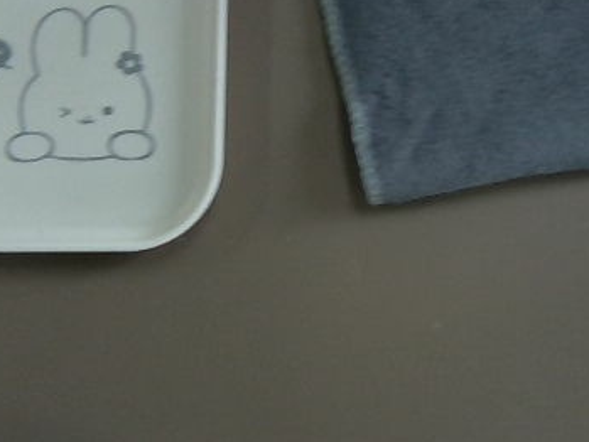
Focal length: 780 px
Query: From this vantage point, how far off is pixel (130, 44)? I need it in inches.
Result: 12.3
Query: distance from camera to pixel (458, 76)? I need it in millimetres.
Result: 289
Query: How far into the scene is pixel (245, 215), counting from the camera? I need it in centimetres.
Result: 30.8
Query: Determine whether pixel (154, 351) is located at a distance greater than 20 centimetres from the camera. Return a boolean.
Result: True
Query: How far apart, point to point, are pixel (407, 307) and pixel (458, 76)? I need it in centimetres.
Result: 9.0
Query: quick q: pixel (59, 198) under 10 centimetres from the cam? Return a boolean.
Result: False
